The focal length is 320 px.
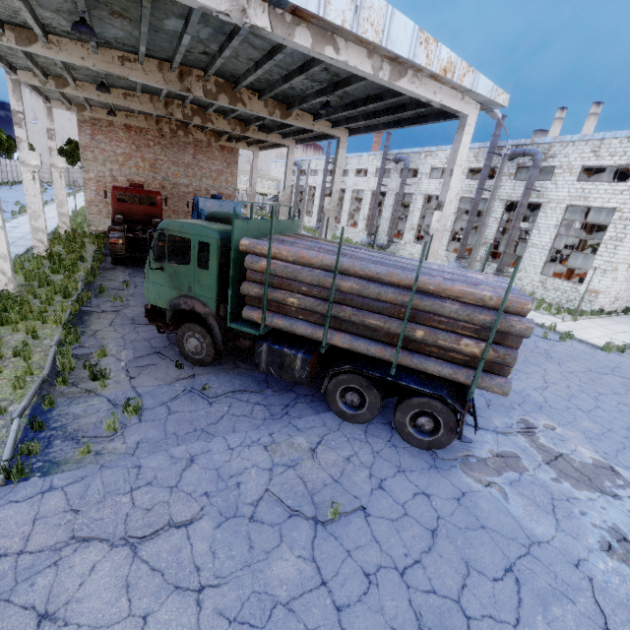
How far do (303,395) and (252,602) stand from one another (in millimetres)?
4438

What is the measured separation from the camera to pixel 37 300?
1097 cm

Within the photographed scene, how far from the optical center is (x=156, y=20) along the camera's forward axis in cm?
816

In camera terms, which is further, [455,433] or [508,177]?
[508,177]

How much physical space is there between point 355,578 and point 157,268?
7341mm

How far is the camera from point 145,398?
7.00 m

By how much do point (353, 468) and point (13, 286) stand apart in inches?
521

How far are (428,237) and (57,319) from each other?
11948 mm

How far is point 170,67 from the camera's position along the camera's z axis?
11.0 m

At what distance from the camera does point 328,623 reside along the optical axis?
3.72 meters

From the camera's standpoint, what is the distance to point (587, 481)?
21.5ft

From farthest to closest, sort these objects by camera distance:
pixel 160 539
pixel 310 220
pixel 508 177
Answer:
pixel 310 220
pixel 508 177
pixel 160 539

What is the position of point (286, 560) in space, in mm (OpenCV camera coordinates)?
(-383, 3350, 4297)

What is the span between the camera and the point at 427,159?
32.7 m

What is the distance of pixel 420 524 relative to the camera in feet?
16.7

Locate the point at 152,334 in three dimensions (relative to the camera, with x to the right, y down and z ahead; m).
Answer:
(-5.10, 0.60, 9.87)

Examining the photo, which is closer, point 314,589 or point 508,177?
point 314,589

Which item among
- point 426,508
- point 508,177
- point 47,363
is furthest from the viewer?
point 508,177

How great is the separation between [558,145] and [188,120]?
2507 cm

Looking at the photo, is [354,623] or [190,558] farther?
[190,558]

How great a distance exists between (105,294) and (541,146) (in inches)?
1183

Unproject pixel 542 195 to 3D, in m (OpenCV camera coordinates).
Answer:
(17.14, -8.99, 23.69)

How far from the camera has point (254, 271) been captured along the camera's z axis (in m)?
6.87
